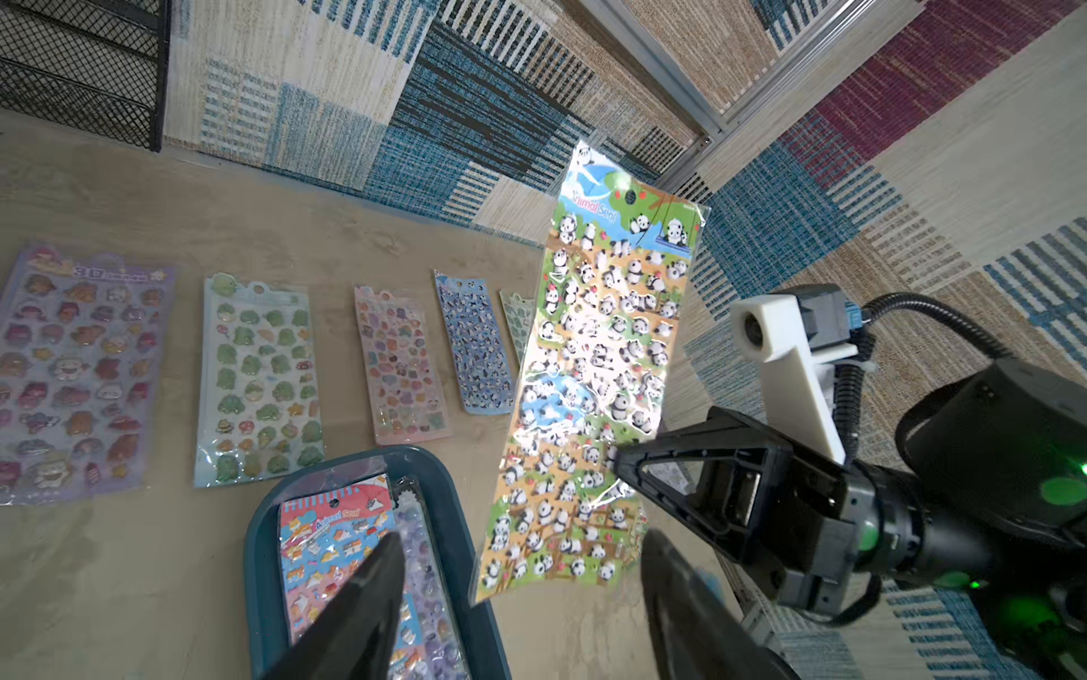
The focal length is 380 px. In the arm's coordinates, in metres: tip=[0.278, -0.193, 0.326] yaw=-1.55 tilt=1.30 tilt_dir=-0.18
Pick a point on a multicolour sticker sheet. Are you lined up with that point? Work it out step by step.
Multicolour sticker sheet: pixel (568, 520)
Where the gripper would land if lowered straight down: (273, 657)
Gap right in the image ≈ 0.088 m
Gap up in the image ≈ 0.045 m
Image right, in the arm's axes = (cos(yaw), sin(yaw)) = (cos(-1.55), sin(-1.55)) = (0.021, -1.000)
Image up, in the arm's axes = (-sin(yaw), cos(yaw)) = (1.000, 0.021)
Move = gap right · image right + gap up · image up = 0.088 · (0.021, -1.000) + 0.045 · (1.000, 0.021) = (0.047, -0.087) m
Target = tip + move = (0.278, -0.193) + (0.047, -0.087) = (0.325, -0.280) m
Length of the move = √(0.047² + (-0.087)²) = 0.099 m
Lined up (within 0.02 m)? 0.099 ≥ 0.02, so no
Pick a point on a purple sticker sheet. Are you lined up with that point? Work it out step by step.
Purple sticker sheet: pixel (85, 313)
Where the gripper would land if lowered straight down: (273, 657)
Gap right in the image ≈ -0.219 m
Gap up in the image ≈ 0.191 m
Image right, in the arm's axes = (cos(yaw), sin(yaw)) = (cos(-1.55), sin(-1.55)) = (0.021, -1.000)
Image up, in the arm's axes = (-sin(yaw), cos(yaw)) = (1.000, 0.021)
Move = gap right · image right + gap up · image up = -0.219 · (0.021, -1.000) + 0.191 · (1.000, 0.021) = (0.186, 0.223) m
Target = tip + move = (0.278, -0.193) + (0.186, 0.223) = (0.464, 0.030) m
Length of the move = √(0.186² + 0.223²) = 0.290 m
Lined up (within 0.02 m)? 0.290 ≥ 0.02, so no
